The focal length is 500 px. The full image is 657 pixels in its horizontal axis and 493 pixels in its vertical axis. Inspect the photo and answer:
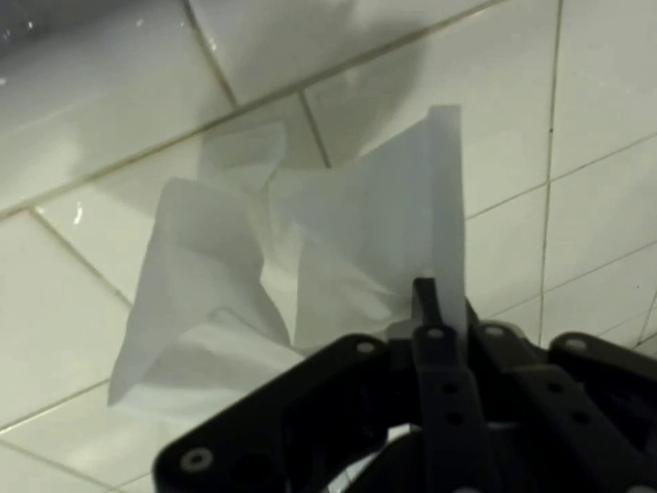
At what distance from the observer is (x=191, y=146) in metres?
0.198

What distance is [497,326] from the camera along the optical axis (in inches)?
5.03

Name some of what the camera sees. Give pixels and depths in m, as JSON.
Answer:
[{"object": "white-tiled desk", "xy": [24, 307], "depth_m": 0.227}]

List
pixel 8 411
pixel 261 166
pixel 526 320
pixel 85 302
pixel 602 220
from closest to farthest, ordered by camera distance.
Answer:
pixel 261 166 < pixel 85 302 < pixel 8 411 < pixel 602 220 < pixel 526 320

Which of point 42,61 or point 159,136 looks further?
point 159,136

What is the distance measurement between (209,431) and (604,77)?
0.789 feet

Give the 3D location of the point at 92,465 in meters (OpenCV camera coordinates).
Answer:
(-0.154, 0.143, 0.334)

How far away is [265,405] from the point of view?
99mm

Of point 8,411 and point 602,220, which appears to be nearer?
point 8,411

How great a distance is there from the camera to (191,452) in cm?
8.8

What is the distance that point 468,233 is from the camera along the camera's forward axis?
11.30 inches

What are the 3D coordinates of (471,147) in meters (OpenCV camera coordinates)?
(0.070, -0.048, 0.242)

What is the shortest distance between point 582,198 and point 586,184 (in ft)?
0.041

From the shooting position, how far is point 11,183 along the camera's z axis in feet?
0.612

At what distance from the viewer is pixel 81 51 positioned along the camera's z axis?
0.166 meters

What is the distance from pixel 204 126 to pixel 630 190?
261 mm

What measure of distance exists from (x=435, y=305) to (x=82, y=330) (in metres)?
0.183

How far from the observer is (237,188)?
215mm
